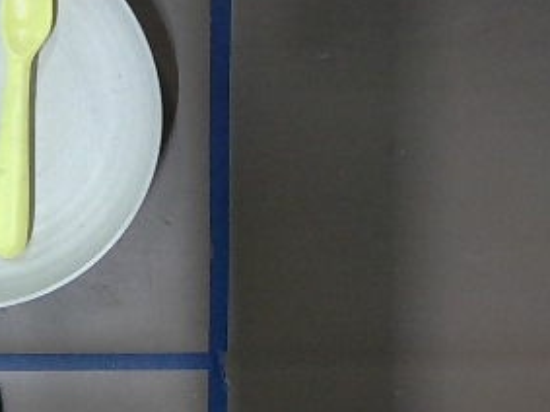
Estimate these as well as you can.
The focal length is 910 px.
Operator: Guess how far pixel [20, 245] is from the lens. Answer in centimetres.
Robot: 45.9
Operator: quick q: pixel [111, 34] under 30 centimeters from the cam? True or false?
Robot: False.
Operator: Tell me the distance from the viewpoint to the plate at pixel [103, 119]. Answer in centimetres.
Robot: 45.0
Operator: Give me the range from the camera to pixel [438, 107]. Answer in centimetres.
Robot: 46.5
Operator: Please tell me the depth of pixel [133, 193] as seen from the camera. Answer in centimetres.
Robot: 44.9
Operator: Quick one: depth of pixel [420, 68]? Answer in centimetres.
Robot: 45.8
